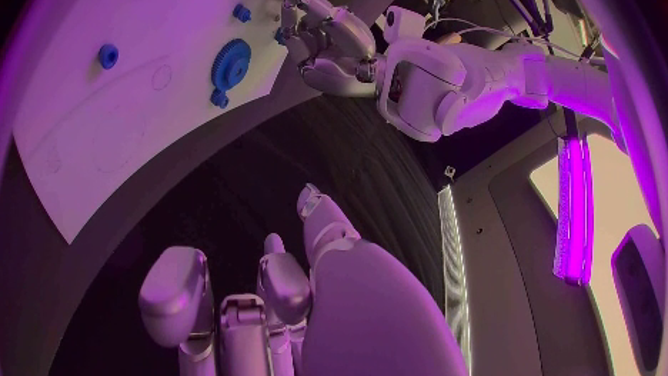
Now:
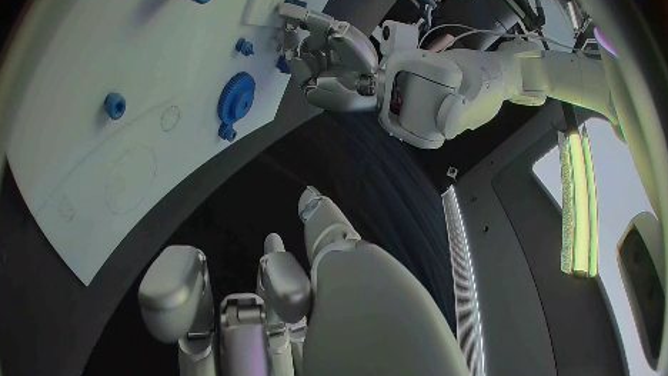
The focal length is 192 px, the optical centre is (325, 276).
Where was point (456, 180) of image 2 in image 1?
[453, 180]
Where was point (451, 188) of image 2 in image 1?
[448, 187]
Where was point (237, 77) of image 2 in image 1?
[233, 43]
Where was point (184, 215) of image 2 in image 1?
[172, 182]
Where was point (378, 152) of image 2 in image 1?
[377, 144]
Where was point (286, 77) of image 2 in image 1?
[283, 52]
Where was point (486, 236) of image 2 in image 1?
[479, 238]
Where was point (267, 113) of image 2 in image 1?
[263, 86]
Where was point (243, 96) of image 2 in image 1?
[237, 62]
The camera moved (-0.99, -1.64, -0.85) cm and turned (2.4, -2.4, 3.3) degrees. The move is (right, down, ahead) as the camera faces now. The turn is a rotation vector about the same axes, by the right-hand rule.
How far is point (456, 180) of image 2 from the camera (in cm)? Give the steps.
Same point in image 1: (453, 180)
Lens distortion: too large to triangulate
Depth by eye ≈ 253.5 cm
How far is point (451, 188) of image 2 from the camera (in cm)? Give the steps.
Same point in image 1: (448, 187)
Lens distortion: too large to triangulate
Depth by eye ≈ 258.1 cm
